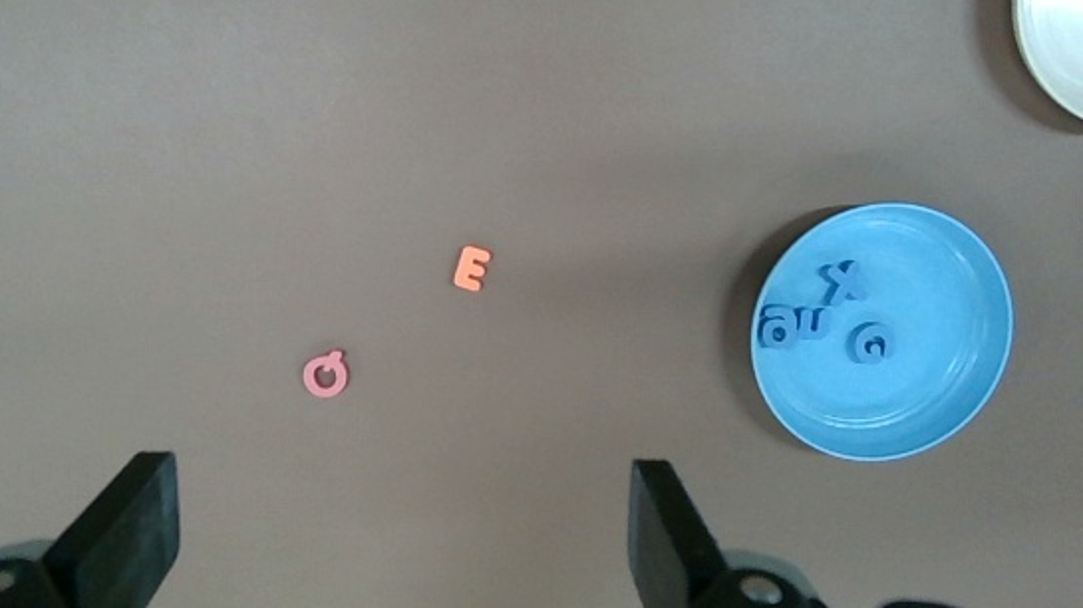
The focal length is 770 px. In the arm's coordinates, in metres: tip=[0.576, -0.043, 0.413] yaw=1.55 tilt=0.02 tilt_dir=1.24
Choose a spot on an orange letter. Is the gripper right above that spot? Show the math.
Orange letter: pixel (471, 267)
Where the gripper would land: (432, 236)
Offset right in the picture ≈ 0.029 m
Offset up in the picture ≈ -0.022 m
Picture right, in the arm's axes = (cos(yaw), sin(yaw)) = (cos(1.55), sin(1.55)) = (0.021, 1.000)
Picture up, in the arm's axes = (-sin(yaw), cos(yaw)) = (-1.000, 0.021)
Move = offset right * picture right + offset up * picture up = 0.029 * (0.021, 1.000) + (-0.022) * (-1.000, 0.021) = (0.023, 0.029) m
Goal = tip + move = (0.576, -0.043) + (0.023, 0.029) = (0.599, -0.014) m
Distance to move = sqrt(0.023^2 + 0.029^2) = 0.037 m
Lined up (within 0.02 m)? 0.037 >= 0.02, so no
